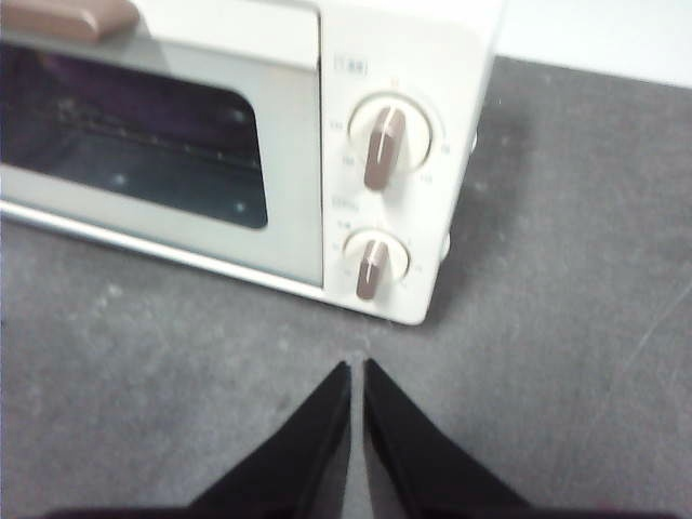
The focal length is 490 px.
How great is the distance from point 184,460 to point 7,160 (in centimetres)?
22.2

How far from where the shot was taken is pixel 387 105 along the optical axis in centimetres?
19.7

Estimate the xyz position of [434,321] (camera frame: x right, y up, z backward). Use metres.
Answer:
(0.054, -0.043, -0.332)

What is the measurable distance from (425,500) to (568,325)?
0.987ft

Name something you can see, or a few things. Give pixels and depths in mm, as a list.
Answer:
- table (562, 271): 369 mm

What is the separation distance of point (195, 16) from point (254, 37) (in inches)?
1.03

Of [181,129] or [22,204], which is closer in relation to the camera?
[181,129]

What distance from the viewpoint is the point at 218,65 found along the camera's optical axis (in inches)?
8.37

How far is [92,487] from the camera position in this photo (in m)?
0.251

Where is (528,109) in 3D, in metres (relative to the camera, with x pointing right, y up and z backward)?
(0.188, 0.161, -0.531)

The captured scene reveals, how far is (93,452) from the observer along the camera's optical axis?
0.263m

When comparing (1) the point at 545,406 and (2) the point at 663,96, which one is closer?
(1) the point at 545,406

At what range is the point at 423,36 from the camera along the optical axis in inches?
6.92

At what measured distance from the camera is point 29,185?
0.324 metres

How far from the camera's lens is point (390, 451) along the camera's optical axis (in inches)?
3.09

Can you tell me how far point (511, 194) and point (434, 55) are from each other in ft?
0.900

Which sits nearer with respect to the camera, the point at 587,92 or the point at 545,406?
the point at 545,406

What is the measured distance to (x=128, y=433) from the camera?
0.271 meters
